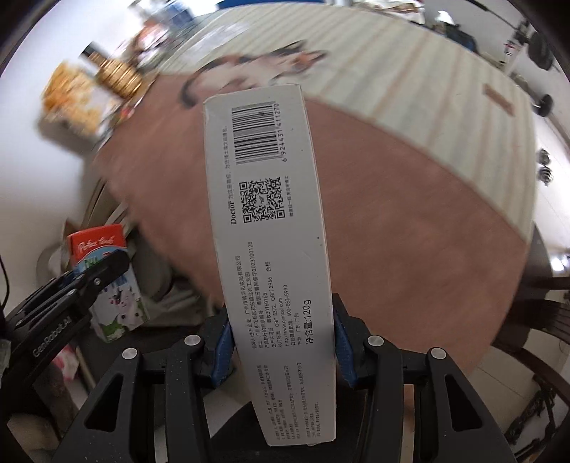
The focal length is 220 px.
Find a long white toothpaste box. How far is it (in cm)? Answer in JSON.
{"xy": [267, 228], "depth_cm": 8.8}
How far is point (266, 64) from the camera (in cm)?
32.3
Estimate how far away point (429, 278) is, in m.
0.211
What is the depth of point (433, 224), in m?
0.218
